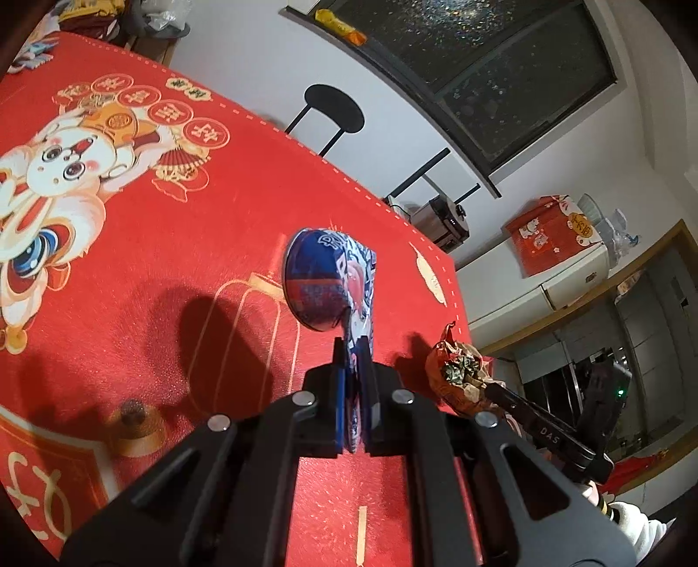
Prompt: Need to know the nearer one: the blue wrapper at (327, 278) or the spot at (399, 394).
Response: The spot at (399, 394)

Prompt: what depth is the spot at (490, 342) at
Response: 1.861 metres

Prompt: Please tell me the depth of the spot at (569, 378) as seen from the camera.
Response: 2.205 metres

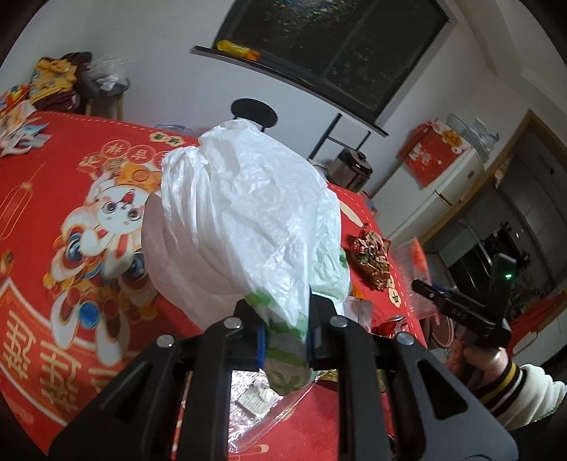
Prompt: Need to know the nearer one: the spot at (299, 196) or the spot at (245, 283).
Response: The spot at (245, 283)

Prompt: what depth is the white plastic bag at (245, 219) at
Response: 0.093 metres

Prompt: Please tell me the depth of the spot at (292, 147) as seen from the camera.
Response: 1.541 metres

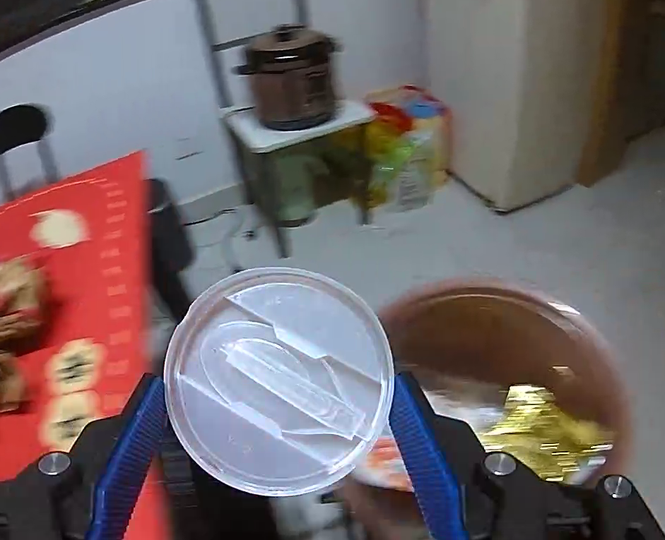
Prompt: Need to know the nearer one: the spot at (610, 172) or the brown bin at (502, 332).
Response: The brown bin at (502, 332)

Prompt: what depth is the spot at (376, 229) at
Response: 1.537 metres

Prompt: Please tell me the depth of the spot at (287, 18) as seen from the camera.
Response: 1.322 metres

